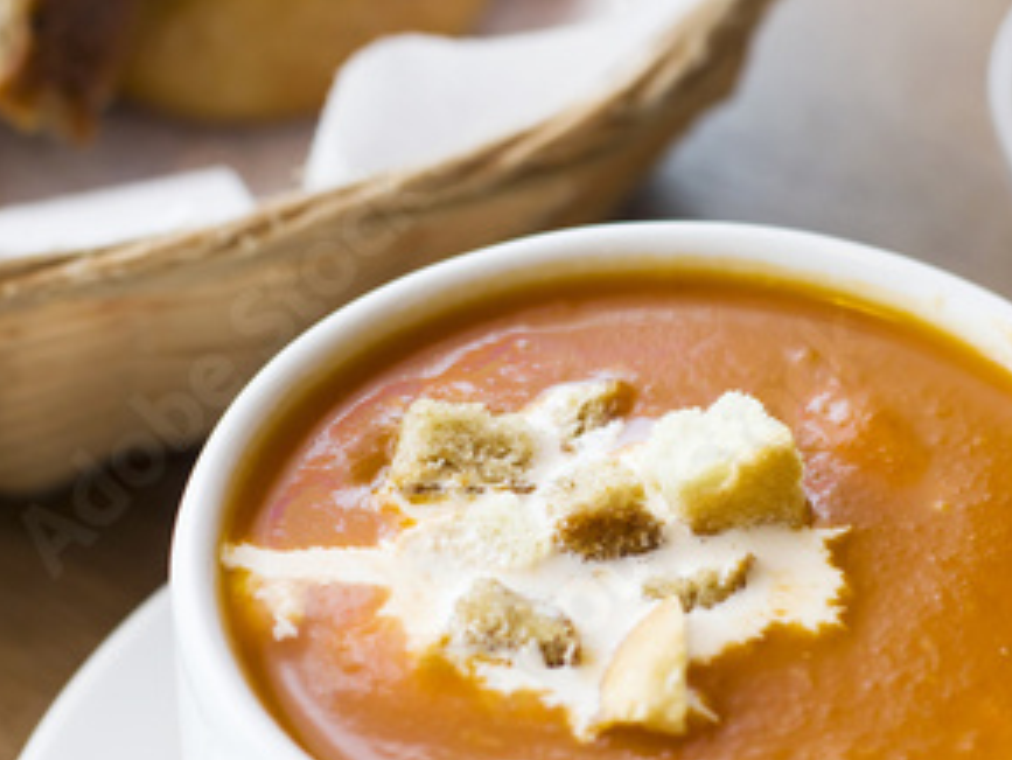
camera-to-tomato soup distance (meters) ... 0.309
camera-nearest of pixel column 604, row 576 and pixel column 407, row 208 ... pixel column 604, row 576
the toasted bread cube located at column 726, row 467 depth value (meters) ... 0.320
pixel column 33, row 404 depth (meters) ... 0.410
